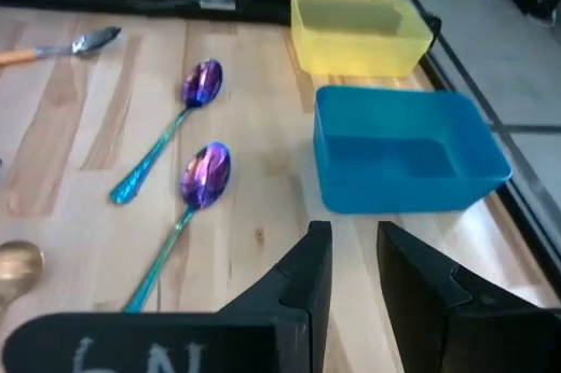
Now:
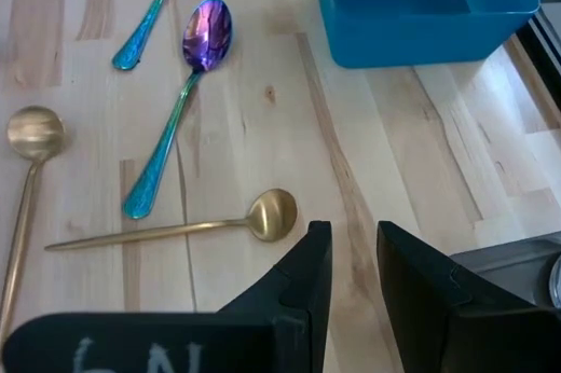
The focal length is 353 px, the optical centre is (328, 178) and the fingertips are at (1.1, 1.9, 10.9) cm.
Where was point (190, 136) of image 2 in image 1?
[174, 277]
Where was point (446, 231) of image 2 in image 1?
out of view
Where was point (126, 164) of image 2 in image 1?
[101, 305]
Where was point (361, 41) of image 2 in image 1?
[351, 192]
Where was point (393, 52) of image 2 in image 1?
[380, 201]
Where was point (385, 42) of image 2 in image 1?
[373, 194]
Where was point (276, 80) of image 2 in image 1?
[267, 222]
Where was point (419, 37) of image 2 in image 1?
[404, 191]
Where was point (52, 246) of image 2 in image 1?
out of view
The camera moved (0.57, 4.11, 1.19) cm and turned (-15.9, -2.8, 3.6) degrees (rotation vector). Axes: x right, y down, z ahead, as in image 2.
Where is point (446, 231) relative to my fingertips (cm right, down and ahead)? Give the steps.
Match in image 1: out of view, so can't triangulate
Depth by eye: about 28.1 cm
Right of the camera = (x - centre x) * depth / focal length = (446 - 328) * 28.1 / 353 = 9.4 cm
Down from the camera = (y - centre y) * depth / focal length = (231 - 178) * 28.1 / 353 = 4.2 cm
From the fingertips = (right, down, depth) - fingertips = (9.4, 4.2, 28.1) - (1.1, 1.9, 10.9) = (8.3, 2.3, 17.2) cm
Between the fingers? no
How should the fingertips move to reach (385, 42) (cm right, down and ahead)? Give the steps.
Match in image 1: (373, 194)
Lens distortion: small
Corrected for the turn = (373, 194) rotated by (15.9, 2.8, -3.6) degrees = (390, 91)
Disparity in y = 91 - 42 = 49 px
Pixels from centre = 91 - 178 = -87 px
Depth = (focal length * move down - pixels from centre * move ahead) / disparity = (353 * 4.11 - (-87) * 1.19) / 49 = (1450.83 - (-103.53)) / 49 = 1554.36 / 49 = 31.7 cm
Right of the camera: about 5.2 cm
Down from the camera: about -12.3 cm
From the fingertips = (right, down, depth) - fingertips = (5.2, -12.3, 31.7) - (1.1, 1.9, 10.9) = (4.1, -14.2, 20.8) cm
Between the fingers? no
